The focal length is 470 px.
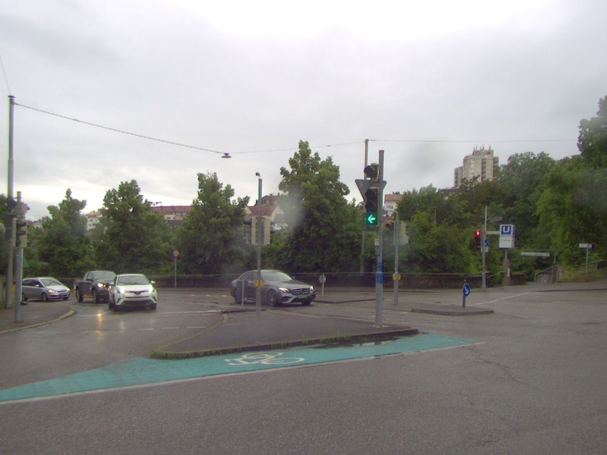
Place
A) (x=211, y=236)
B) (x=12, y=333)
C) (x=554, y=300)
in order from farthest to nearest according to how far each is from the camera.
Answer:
(x=211, y=236) > (x=554, y=300) > (x=12, y=333)

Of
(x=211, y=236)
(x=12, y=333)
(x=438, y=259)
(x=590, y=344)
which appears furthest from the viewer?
(x=211, y=236)

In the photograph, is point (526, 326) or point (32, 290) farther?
point (32, 290)

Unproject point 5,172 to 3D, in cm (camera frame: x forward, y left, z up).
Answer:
(1925, 1282, 230)

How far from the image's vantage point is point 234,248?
38.0 metres

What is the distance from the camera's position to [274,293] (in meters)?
18.9

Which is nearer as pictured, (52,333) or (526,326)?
(52,333)

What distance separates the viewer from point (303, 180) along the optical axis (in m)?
32.1

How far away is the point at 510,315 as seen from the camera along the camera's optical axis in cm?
1386

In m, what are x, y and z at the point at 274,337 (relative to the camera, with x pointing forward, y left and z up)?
(8.81, 0.55, -1.99)

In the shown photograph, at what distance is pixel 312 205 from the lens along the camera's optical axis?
32491mm

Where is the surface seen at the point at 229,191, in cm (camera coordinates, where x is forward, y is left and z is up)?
(4047, 639, 297)

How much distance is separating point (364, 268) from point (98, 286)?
1764 centimetres

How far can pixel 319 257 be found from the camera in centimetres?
3402

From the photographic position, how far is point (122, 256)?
4257 centimetres

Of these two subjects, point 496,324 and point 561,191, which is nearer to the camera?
point 496,324

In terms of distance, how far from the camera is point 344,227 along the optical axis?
32257mm

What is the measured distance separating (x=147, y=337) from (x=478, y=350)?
6533mm

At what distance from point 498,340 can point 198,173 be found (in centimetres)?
3325

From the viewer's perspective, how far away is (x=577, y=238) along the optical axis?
3176cm

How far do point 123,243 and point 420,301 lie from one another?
32.2 m

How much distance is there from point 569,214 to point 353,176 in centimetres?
2689

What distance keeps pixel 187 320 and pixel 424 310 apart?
7.38 metres
